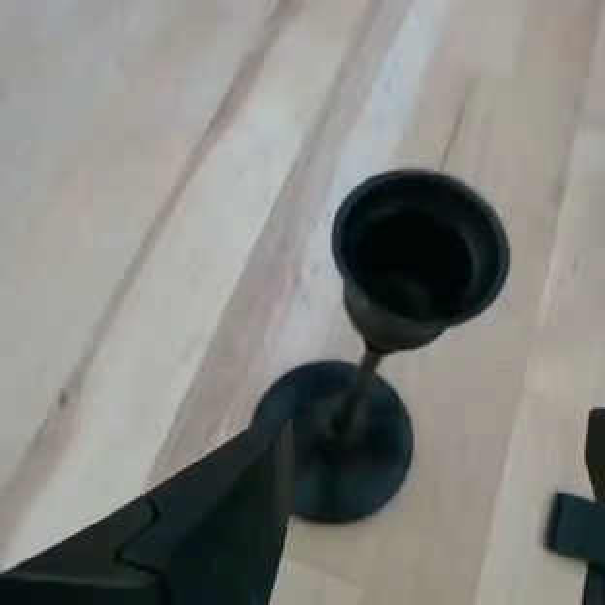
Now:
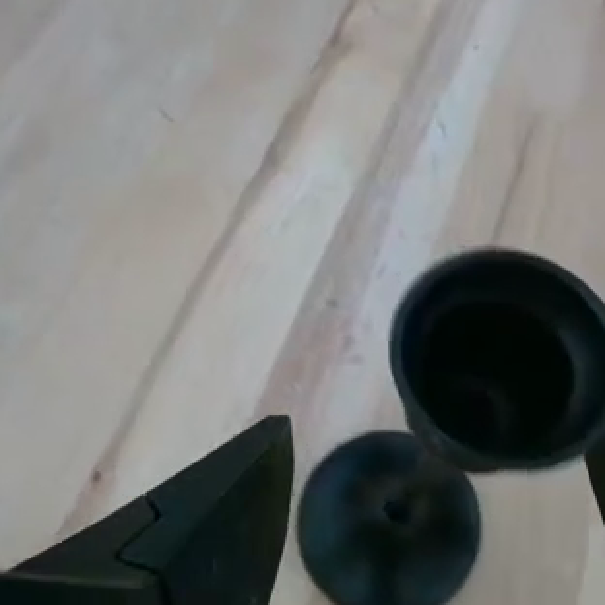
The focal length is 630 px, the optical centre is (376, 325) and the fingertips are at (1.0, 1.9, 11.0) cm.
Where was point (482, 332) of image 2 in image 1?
[406, 237]
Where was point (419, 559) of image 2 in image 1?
[359, 464]
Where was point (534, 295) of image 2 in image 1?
[446, 208]
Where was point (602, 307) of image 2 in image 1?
[497, 221]
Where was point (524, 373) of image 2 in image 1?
[439, 272]
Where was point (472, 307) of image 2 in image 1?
[399, 216]
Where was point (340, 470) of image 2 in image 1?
[291, 390]
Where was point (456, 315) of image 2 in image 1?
[387, 222]
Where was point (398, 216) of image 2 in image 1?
[343, 169]
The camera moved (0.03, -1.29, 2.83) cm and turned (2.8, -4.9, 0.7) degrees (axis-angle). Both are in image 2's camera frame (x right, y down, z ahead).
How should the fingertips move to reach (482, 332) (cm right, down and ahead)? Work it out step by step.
Match in image 1: (406, 237)
Lens distortion: small
Corrected for the turn = (406, 237) rotated by (-2.8, 4.9, -0.7) degrees = (459, 267)
Shift in y = 267 - 332 = -65 px
Pixels from centre = 267 - 325 = -58 px
Depth = (focal length · move down - pixels from centre · move ahead) / shift = (630 · (-1.29) - (-58) · 2.83) / (-65) = (-812.7 - (-164.14)) / (-65) = -648.56 / (-65) = 10.0 cm
Right of the camera = (x - centre x) · depth / focal length = (482 - 376) · 10.0 / 630 = 1.7 cm
Down from the camera = (y - centre y) · depth / focal length = (332 - 325) · 10.0 / 630 = 0.1 cm
Offset = (right, down, depth) - fingertips = (1.7, 0.1, 10.0) - (1.0, 1.9, 11.0) = (0.7, -1.8, -1.0) cm
Is that point where the fingertips would close? no
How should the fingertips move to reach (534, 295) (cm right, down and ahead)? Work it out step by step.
Match in image 1: (446, 208)
Lens distortion: small
Corrected for the turn = (446, 208) rotated by (-2.8, 4.9, -0.7) degrees = (499, 237)
Shift in y = 237 - 295 = -58 px
Pixels from centre = 237 - 325 = -88 px
Depth = (focal length · move down - pixels from centre · move ahead) / shift = (630 · (-1.29) - (-88) · 2.83) / (-58) = (-812.7 - (-249.04)) / (-58) = -563.66 / (-58) = 9.7 cm
Right of the camera = (x - centre x) · depth / focal length = (534 - 376) · 9.7 / 630 = 2.4 cm
Down from the camera = (y - centre y) · depth / focal length = (295 - 325) · 9.7 / 630 = -0.5 cm
Offset = (right, down, depth) - fingertips = (2.4, -0.5, 9.7) - (1.0, 1.9, 11.0) = (1.4, -2.4, -1.3) cm
Is that point where the fingertips would close? no
